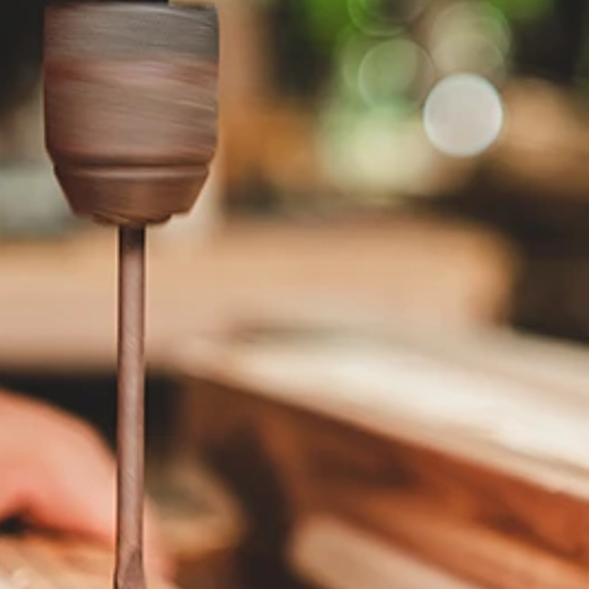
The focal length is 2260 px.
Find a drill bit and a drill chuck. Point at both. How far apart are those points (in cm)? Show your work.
Drill bit: pixel (131, 474), depth ≈ 52.8 cm
Drill chuck: pixel (131, 107), depth ≈ 50.7 cm
Gap in the image plane ≈ 8.4 cm
Depth gap = 52.8 − 50.7 = 2.1 cm
Distance = √(gap in the image plane² + depth gap²) = √(8.4² + 2.1²) = 8.7 cm
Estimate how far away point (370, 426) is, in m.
0.689
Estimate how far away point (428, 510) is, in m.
0.667
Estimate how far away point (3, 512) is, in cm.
67.3
